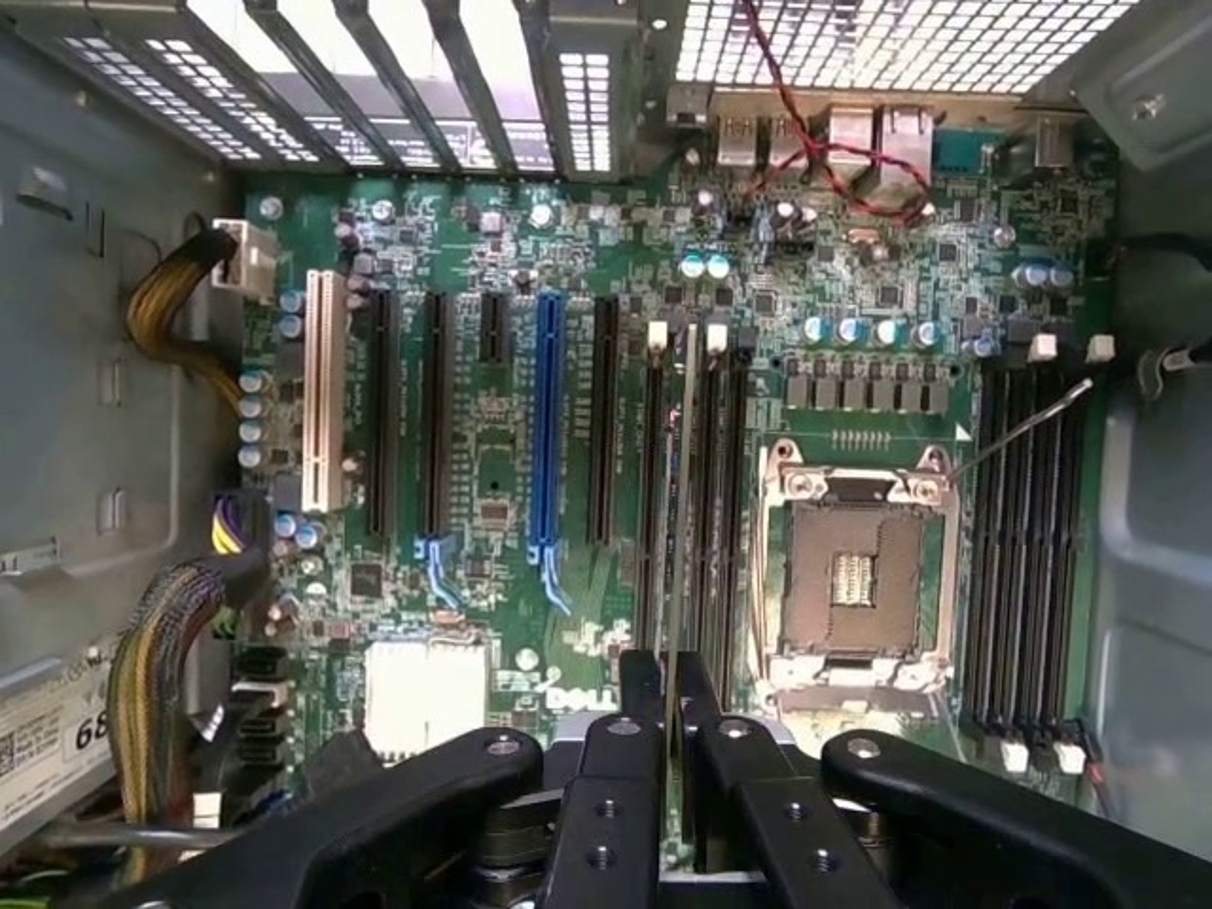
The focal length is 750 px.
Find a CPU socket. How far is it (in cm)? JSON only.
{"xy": [853, 570], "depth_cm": 27.9}
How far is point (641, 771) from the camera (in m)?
0.098
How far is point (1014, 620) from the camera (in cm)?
27.9
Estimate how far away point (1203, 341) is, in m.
0.234
